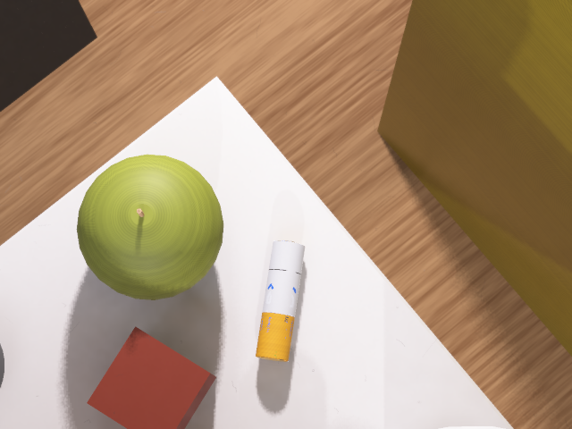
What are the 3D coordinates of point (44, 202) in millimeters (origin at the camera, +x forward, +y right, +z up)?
(1270, -269, 13)

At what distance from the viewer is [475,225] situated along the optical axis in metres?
1.201

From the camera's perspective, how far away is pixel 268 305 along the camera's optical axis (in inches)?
24.62

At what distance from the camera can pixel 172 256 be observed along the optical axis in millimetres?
582

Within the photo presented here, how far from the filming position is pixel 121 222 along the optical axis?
579mm

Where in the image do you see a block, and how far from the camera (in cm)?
[150,386], 58.8 cm

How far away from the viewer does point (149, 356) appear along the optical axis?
59.1 cm

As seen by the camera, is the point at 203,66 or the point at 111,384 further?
the point at 203,66

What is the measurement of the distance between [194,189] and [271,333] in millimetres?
92

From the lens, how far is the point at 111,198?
22.97 inches

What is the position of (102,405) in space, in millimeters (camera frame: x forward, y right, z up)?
(586, -94, -98)

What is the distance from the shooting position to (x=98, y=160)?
1279 mm

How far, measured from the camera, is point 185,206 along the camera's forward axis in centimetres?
58.4

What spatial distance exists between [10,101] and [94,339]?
0.705 metres

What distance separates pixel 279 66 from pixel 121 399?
76.1 cm

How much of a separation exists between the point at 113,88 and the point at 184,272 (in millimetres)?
738

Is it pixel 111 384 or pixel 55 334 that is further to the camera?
pixel 55 334

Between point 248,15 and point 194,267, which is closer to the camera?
point 194,267
